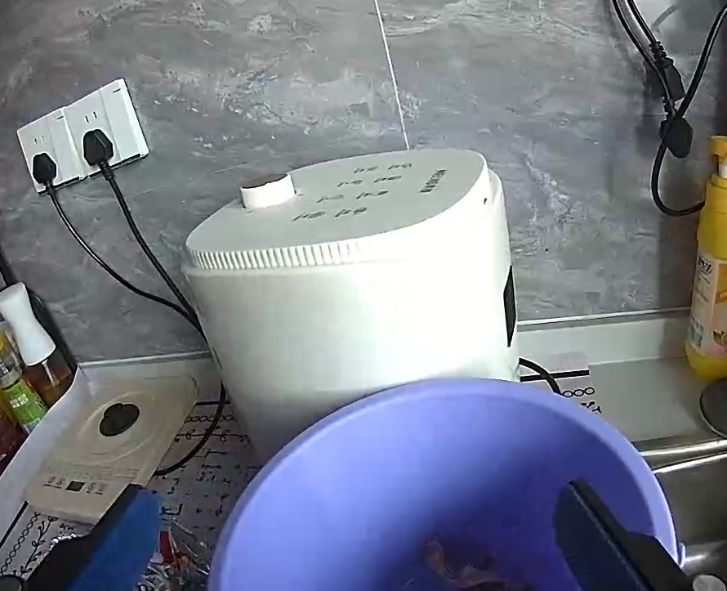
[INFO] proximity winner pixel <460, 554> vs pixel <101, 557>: pixel <101, 557>
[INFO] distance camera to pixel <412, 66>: 41 cm
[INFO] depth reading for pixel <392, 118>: 43 cm
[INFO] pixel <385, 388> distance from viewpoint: 27 cm
